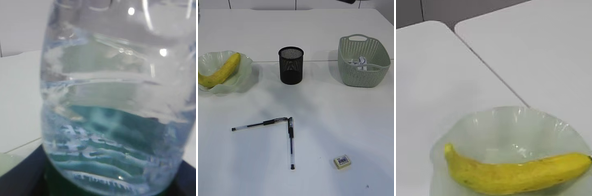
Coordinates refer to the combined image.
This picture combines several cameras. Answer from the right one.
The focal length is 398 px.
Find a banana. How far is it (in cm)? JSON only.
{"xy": [517, 170], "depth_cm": 49.2}
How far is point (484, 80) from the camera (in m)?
0.68
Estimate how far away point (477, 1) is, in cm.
133.8
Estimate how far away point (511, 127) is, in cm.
55.3
